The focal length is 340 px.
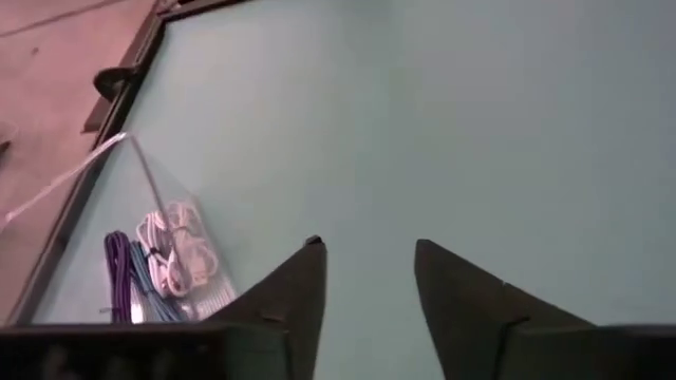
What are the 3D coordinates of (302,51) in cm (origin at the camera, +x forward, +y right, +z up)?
(45.9, -5.2, 19.1)

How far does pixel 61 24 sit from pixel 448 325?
14.234ft

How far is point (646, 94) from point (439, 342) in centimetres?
33.7

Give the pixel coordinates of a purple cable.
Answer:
(116, 277)

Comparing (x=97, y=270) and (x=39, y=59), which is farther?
(x=39, y=59)

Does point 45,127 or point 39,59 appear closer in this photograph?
point 45,127

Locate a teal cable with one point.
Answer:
[143,290]

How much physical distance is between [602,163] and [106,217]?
1.764ft

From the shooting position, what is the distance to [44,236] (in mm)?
429

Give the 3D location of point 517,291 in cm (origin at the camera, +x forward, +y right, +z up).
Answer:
(7.0, 3.6, -2.0)

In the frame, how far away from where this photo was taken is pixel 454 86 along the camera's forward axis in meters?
0.355

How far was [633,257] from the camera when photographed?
0.243 metres

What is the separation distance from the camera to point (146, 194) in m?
0.426

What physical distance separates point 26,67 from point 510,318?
417.2 centimetres

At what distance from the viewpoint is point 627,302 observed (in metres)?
0.232

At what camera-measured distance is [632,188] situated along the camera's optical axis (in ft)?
0.859

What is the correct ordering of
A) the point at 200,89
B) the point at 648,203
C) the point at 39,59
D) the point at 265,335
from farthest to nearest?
1. the point at 39,59
2. the point at 200,89
3. the point at 648,203
4. the point at 265,335

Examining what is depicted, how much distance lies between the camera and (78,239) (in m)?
0.428

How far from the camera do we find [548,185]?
0.926 feet
